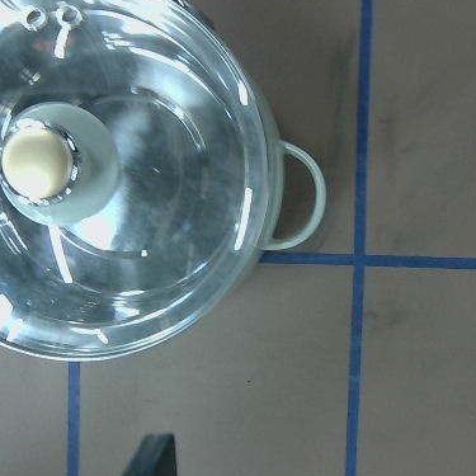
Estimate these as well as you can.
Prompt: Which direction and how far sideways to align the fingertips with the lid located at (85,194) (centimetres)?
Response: Around 13.7 cm to the left.

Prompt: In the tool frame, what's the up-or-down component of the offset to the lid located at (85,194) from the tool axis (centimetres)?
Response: I'd say 6.0 cm up.

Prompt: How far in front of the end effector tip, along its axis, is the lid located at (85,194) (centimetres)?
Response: 17.7 cm more.

